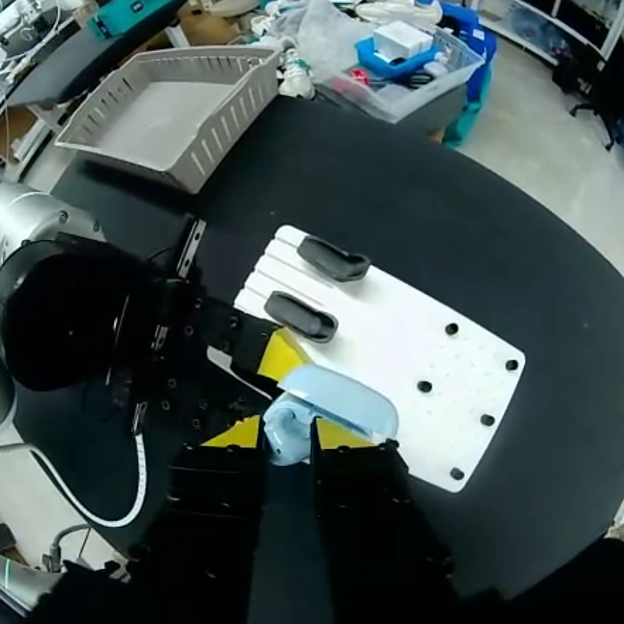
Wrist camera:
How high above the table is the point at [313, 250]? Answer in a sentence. Relative to the table, the height of the point at [313, 250] is 35 mm.
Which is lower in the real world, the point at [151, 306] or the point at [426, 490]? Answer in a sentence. The one that's lower is the point at [426, 490].
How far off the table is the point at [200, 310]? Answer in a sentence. Relative to the table, the height of the point at [200, 310] is 159 mm.
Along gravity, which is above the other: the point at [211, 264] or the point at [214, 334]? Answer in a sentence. The one that's higher is the point at [214, 334].
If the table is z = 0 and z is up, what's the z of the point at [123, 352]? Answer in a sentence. Measured up from the table, the point at [123, 352] is at 157 mm.
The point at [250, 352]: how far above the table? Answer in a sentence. Measured up from the table, the point at [250, 352] is at 161 mm.
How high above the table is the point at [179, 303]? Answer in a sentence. The point at [179, 303] is 161 mm above the table.
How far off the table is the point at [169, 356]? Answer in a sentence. The point at [169, 356] is 149 mm above the table.
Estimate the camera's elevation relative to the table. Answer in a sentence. The lens's height over the table is 286 mm.
